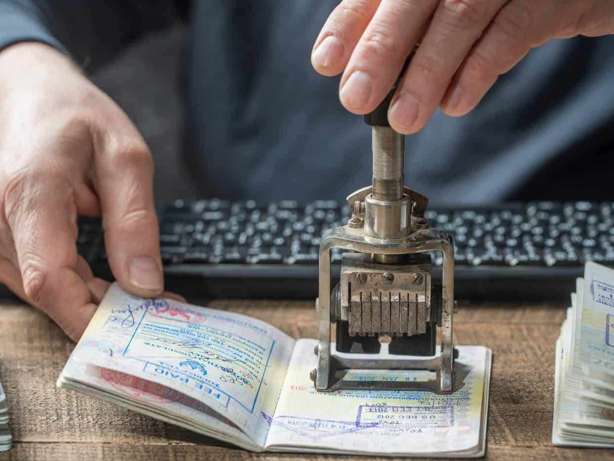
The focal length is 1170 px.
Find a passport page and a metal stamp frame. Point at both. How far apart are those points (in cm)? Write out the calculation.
Passport page: at (182, 363), depth ≈ 46.6 cm
Metal stamp frame: at (442, 322), depth ≈ 47.7 cm
Gap in the image plane ≈ 10.6 cm
Depth gap = 47.7 − 46.6 = 1.1 cm
Straight-line distance = √(gap in the image plane² + depth gap²) = √(10.6² + 1.1²) = 10.7 cm
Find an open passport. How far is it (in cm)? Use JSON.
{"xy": [264, 384], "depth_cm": 47.9}
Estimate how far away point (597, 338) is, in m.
0.462
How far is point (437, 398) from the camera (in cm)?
47.3
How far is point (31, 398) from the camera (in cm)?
48.0
